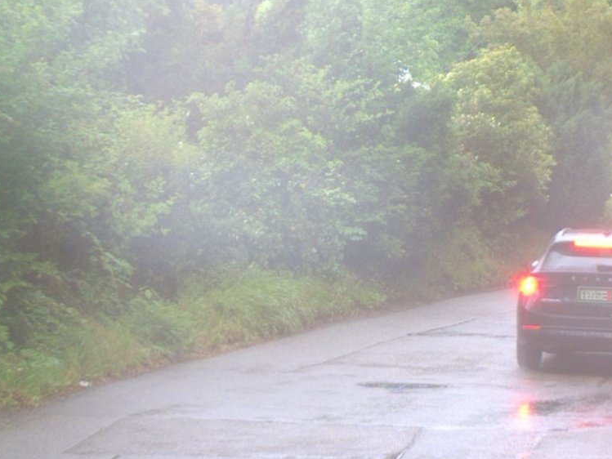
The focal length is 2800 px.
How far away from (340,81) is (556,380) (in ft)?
46.6

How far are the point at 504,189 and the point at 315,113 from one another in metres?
11.1

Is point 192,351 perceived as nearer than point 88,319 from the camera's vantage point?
No

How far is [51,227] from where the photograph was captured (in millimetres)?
24882

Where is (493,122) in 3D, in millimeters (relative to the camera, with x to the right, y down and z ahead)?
(3252, -1856, 48568)

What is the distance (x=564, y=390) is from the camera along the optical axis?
25.9 metres

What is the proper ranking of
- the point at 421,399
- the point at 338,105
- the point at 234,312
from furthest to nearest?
1. the point at 338,105
2. the point at 234,312
3. the point at 421,399

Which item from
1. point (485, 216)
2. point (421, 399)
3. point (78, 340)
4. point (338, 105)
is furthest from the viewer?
point (485, 216)

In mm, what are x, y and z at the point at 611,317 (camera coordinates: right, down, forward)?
(2986, 855, 27287)

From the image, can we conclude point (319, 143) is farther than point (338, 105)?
No

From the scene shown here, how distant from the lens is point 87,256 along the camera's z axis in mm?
27492

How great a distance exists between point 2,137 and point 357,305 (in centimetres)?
1163

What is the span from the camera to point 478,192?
42618 mm

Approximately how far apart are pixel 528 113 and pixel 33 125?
26.1 m

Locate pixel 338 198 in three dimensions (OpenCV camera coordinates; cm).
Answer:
(43, -41, 3696)

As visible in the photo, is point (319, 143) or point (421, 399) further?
point (319, 143)

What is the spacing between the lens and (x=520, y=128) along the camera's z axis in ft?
160

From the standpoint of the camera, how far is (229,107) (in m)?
35.2

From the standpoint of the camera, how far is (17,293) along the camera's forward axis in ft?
81.3

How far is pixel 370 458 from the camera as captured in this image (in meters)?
19.4

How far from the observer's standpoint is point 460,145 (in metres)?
40.7

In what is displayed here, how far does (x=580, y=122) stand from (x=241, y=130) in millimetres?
21912

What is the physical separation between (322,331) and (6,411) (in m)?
11.5
